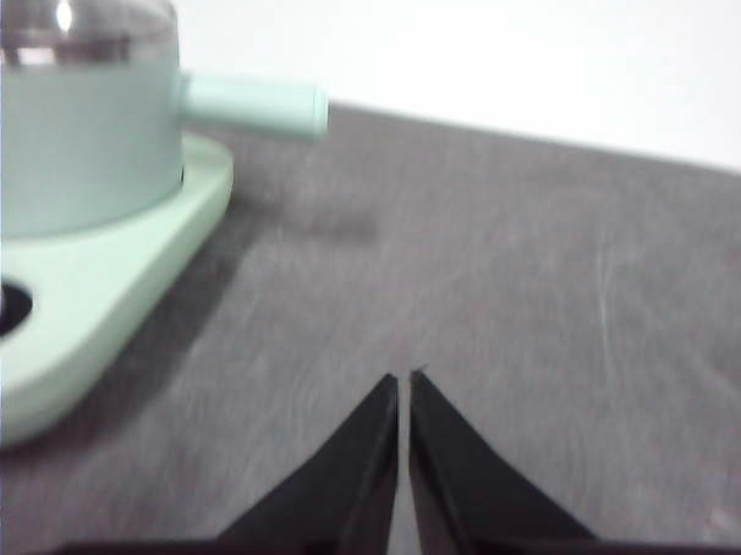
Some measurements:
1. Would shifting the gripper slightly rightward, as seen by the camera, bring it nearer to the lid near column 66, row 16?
no
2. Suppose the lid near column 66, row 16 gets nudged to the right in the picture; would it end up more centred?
yes
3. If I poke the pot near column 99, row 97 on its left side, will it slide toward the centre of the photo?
yes
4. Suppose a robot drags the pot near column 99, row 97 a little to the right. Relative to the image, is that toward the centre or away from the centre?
toward the centre
